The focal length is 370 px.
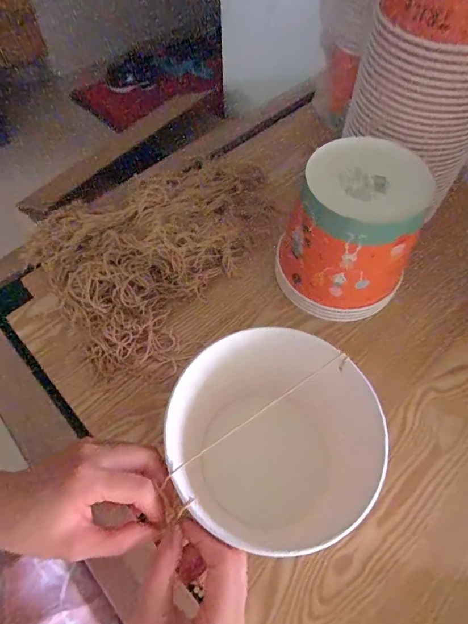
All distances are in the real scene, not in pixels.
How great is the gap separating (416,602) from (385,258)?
1.060ft

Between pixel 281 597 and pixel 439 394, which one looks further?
pixel 439 394

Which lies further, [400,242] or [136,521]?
[400,242]

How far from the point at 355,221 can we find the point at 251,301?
178 mm

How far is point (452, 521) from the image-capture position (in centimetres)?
36.2

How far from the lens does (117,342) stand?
443 mm

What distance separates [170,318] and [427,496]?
33.9cm

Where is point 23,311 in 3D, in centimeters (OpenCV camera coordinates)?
(-27.6, -0.1, 48.7)

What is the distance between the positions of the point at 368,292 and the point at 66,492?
0.360m

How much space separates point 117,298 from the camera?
0.451 m

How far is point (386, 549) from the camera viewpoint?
353mm

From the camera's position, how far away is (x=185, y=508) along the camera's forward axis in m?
0.249

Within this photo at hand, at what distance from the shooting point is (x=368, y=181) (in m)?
0.384

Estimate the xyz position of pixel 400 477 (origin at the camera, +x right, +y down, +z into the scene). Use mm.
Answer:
(172, 171, 383)

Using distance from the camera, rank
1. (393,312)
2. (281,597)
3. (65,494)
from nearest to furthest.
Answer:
(65,494), (281,597), (393,312)

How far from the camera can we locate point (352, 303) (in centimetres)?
45.0

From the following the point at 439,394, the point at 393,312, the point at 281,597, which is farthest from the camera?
the point at 393,312

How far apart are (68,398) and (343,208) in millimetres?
367

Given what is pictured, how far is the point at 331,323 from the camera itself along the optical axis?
0.468 meters

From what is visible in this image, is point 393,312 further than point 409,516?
Yes

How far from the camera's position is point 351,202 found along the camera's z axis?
382mm

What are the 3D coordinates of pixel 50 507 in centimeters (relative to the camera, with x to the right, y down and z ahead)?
(-11.6, 12.4, 23.6)

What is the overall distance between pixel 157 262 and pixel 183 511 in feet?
0.970
